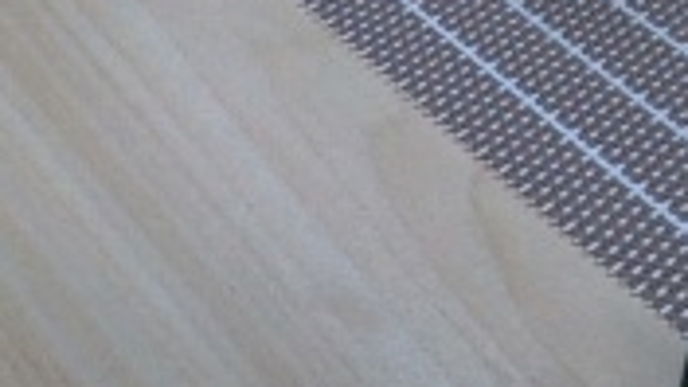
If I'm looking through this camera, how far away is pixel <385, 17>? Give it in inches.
5.3 inches

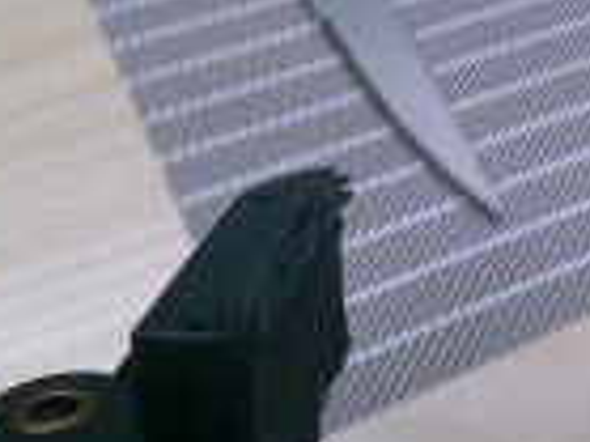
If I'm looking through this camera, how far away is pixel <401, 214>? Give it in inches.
8.3 inches

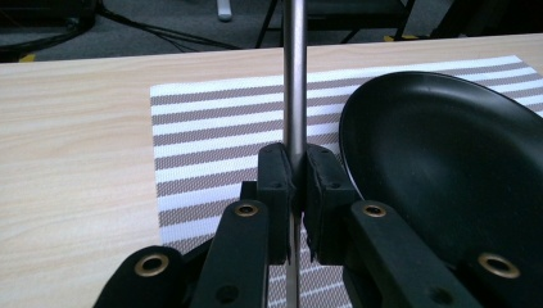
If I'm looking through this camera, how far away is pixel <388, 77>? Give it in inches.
10.1 inches

